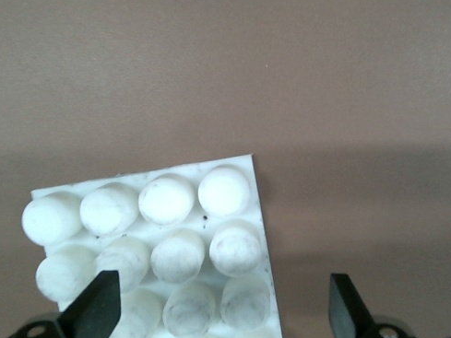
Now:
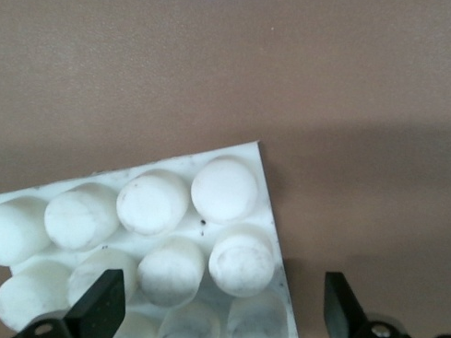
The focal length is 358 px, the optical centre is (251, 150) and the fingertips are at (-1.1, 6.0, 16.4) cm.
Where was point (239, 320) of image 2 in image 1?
[231, 296]
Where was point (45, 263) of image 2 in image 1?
[76, 246]
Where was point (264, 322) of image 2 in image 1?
[251, 298]
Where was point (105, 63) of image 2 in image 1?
[132, 86]
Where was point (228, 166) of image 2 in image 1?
[227, 173]
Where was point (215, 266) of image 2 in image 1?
[214, 251]
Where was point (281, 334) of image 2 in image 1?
[264, 308]
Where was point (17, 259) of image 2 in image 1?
[55, 241]
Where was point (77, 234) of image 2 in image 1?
[105, 222]
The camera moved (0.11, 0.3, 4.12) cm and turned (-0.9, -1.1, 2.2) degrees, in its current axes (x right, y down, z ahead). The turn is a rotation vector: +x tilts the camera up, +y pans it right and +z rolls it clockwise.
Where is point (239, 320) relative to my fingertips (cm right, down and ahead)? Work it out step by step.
Match in image 1: (231, 296)
Lens distortion: small
Without the rotation = (231, 296) rotated by (0.9, 1.1, -2.2) degrees = (243, 290)
Parallax in y = 290 - 320 = -30 px
Pixels from centre = 290 - 150 = 140 px
Depth = (focal length × move down - pixels from centre × move ahead) / parallax = (358 × 0.3 - 140 × 4.12) / (-30) = (107.4 - 576.8) / (-30) = -469.4 / (-30) = 15.6 cm
Right of the camera = (x - centre x) × depth / focal length = (239 - 251) × 15.6 / 358 = -0.5 cm
Down from the camera = (y - centre y) × depth / focal length = (320 - 150) × 15.6 / 358 = 7.4 cm
Offset = (right, down, depth) - fingertips = (-0.5, 7.4, 15.6) - (-1.1, 6.0, 16.4) = (0.6, 1.4, -0.8) cm
Is that point where the fingertips would close? maybe
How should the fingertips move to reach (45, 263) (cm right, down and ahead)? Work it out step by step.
Match in image 1: (76, 246)
Lens distortion: small
Without the rotation = (76, 246) rotated by (0.9, 1.1, -2.2) degrees = (89, 246)
Parallax in x = 89 - 45 = 44 px
Pixels from centre = 89 - 251 = -162 px
Depth = (focal length × move right - pixels from centre × move ahead) / parallax = (358 × 0.11 - (-162) × 4.12) / 44 = (39.38 - (-667.44)) / 44 = 706.82 / 44 = 16.1 cm
Right of the camera = (x - centre x) × depth / focal length = (45 - 251) × 16.1 / 358 = -9.3 cm
Down from the camera = (y - centre y) × depth / focal length = (263 - 150) × 16.1 / 358 = 5.1 cm
Offset = (right, down, depth) - fingertips = (-9.3, 5.1, 16.1) - (-1.1, 6.0, 16.4) = (-8.2, -0.9, -0.3) cm
Is that point where the fingertips would close? no
